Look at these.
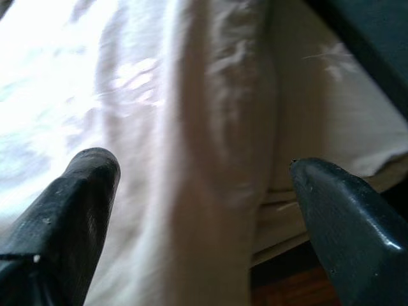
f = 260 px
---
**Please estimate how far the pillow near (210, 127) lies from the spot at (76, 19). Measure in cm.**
21.7 cm

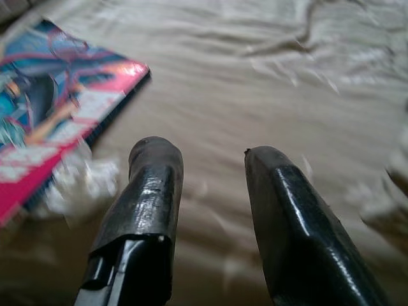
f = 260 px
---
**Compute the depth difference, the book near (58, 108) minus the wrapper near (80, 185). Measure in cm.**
3.4 cm

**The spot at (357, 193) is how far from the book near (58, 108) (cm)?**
30.1 cm

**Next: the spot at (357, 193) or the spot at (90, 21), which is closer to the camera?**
the spot at (357, 193)

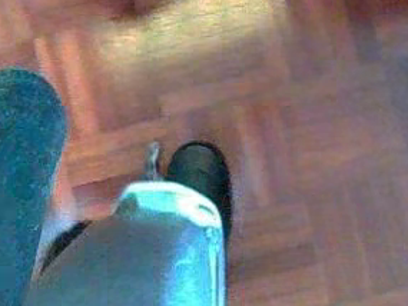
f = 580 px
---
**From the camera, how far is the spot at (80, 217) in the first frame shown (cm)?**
6.4 cm

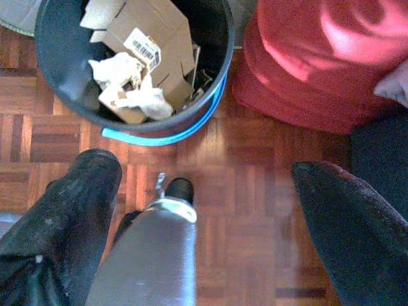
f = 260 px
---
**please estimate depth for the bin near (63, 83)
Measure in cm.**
40.5 cm

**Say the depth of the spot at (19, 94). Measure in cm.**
65.7 cm

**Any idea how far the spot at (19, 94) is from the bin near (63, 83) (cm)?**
35.6 cm

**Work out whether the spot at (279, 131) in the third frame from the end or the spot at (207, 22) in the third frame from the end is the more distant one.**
the spot at (207, 22) in the third frame from the end

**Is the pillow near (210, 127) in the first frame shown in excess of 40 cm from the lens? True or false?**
false

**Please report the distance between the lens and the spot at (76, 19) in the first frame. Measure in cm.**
28.1 cm

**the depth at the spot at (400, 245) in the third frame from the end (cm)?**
22.6 cm

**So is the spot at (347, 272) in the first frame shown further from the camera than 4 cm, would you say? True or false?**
true

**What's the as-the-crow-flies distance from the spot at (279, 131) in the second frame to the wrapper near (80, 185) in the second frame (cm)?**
20.4 cm

